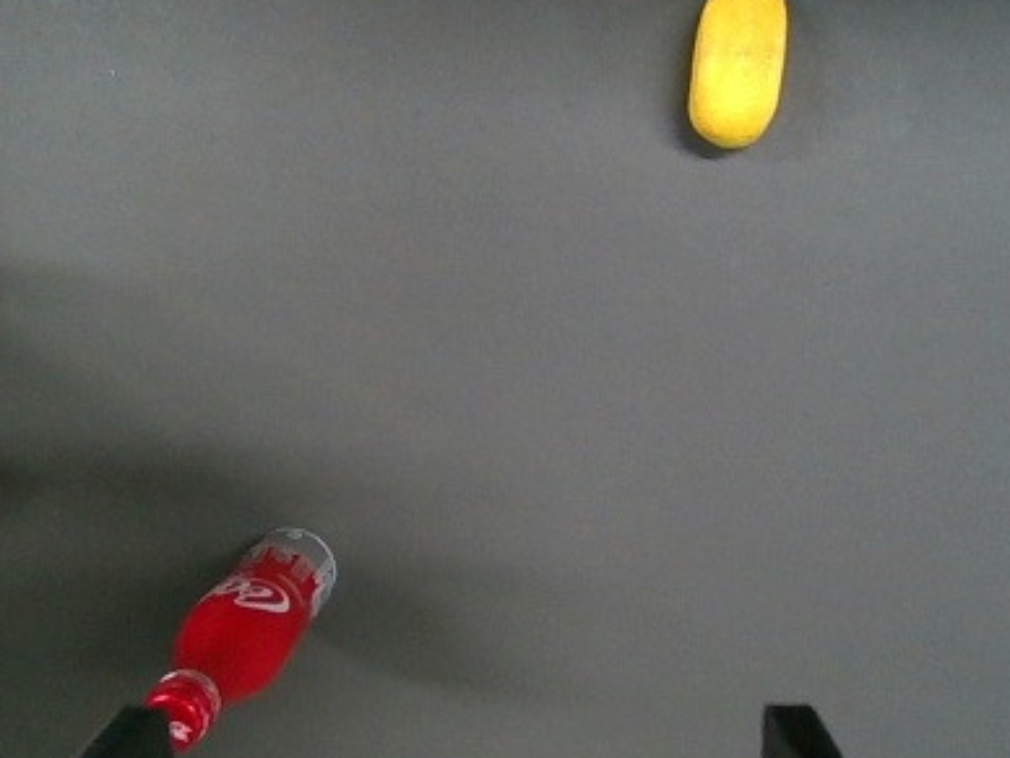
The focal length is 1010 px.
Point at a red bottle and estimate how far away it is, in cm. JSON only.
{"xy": [243, 629], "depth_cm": 47.3}
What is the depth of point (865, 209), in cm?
55.5
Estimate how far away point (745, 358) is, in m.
0.57
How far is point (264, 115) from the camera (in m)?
0.56
